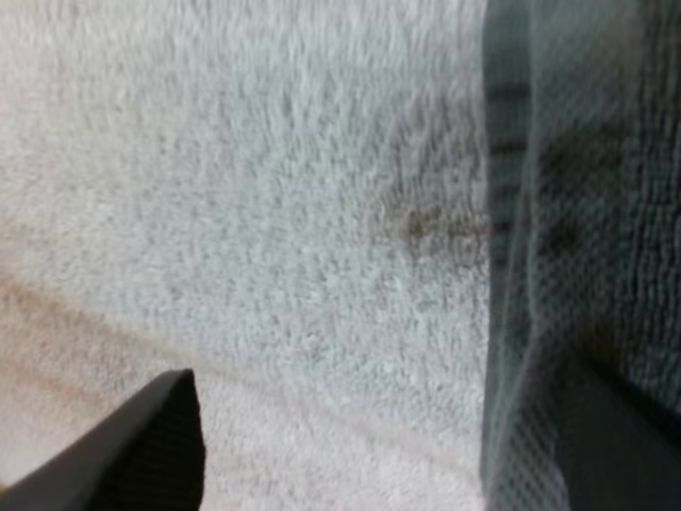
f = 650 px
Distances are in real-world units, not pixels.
The direct distance between pixel <338, 43> and pixel <401, 243> works out to five centimetres.
The straight-line distance between pixel <85, 171> and pixel <219, 476> is thirteen centimetres.
Straight-line distance, pixel <59, 336> to pixel <453, 484>: twenty centimetres.
